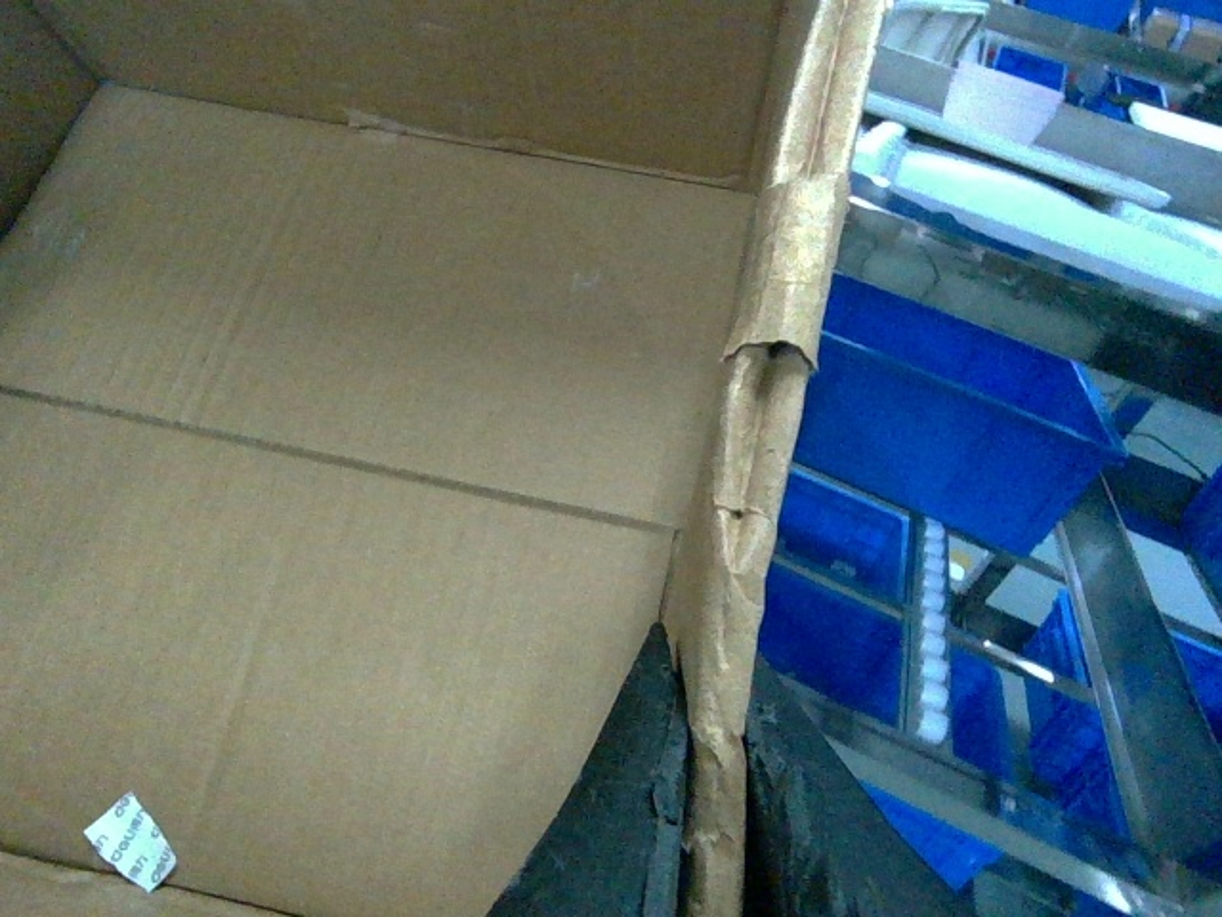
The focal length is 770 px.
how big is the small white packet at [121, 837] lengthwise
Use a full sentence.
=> From one end to the other, the small white packet at [121, 837] is roughly 2.8 cm.
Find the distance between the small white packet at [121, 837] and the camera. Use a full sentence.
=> As far as I can tell, the small white packet at [121, 837] is 24.3 cm from the camera.
